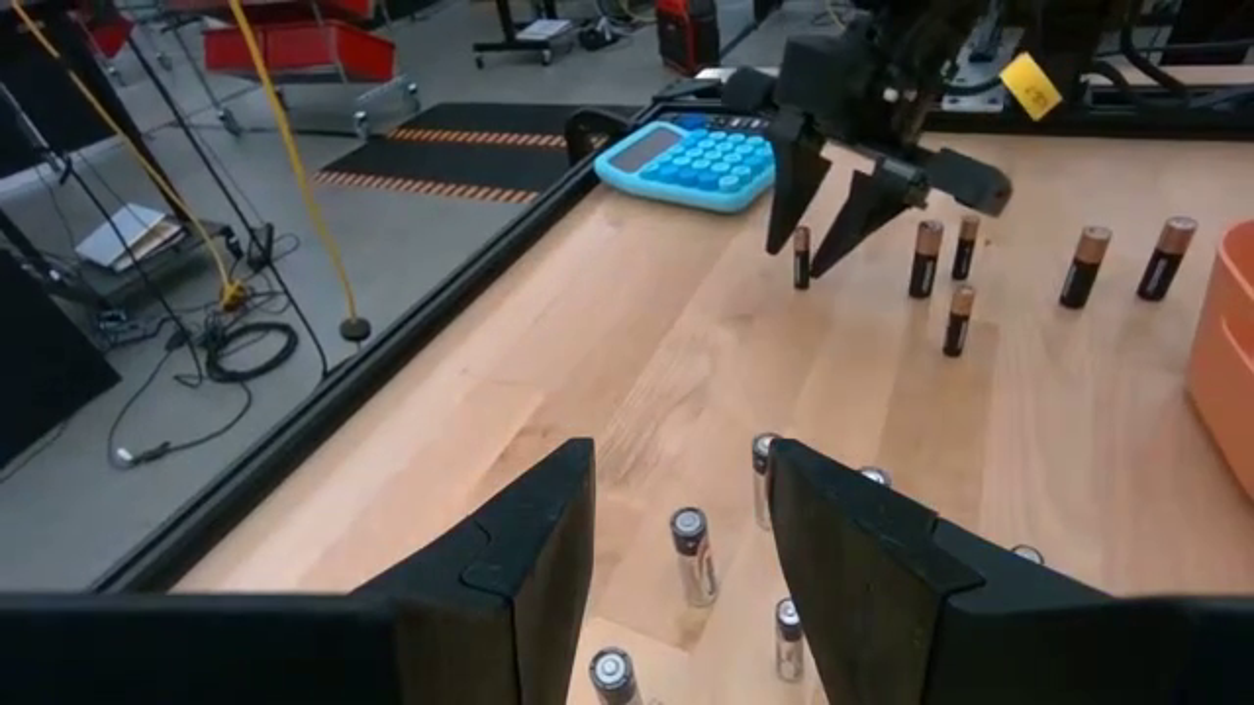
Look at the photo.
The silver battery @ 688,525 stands 5.0 centimeters high.
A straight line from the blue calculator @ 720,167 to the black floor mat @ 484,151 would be 279.0 centimeters long.
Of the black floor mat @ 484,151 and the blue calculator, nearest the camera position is the blue calculator.
